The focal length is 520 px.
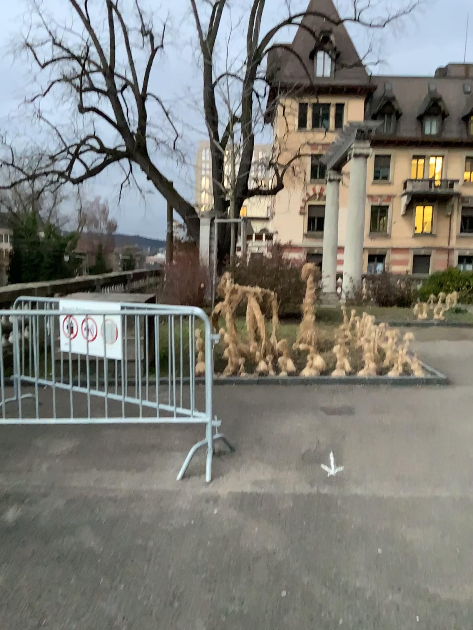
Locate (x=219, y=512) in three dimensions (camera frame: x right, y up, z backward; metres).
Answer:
(-0.09, -1.18, -3.04)

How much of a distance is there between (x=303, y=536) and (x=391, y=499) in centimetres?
71

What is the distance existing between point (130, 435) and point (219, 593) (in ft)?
7.19

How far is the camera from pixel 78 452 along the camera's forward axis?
3959 millimetres

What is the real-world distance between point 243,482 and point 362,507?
2.57ft

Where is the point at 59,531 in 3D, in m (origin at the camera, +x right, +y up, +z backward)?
(-0.96, -1.22, -2.86)

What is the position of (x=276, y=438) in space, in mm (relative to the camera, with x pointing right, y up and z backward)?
(330, -1063, -4277)

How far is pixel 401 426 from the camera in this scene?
4.52 meters

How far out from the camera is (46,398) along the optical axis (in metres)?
4.40

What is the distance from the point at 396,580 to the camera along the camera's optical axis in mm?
2367

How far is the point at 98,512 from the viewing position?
3074 millimetres

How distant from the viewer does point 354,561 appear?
252 cm

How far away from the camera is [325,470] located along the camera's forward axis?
3592 millimetres

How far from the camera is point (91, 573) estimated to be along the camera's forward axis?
2469 millimetres

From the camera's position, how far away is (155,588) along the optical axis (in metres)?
2.34
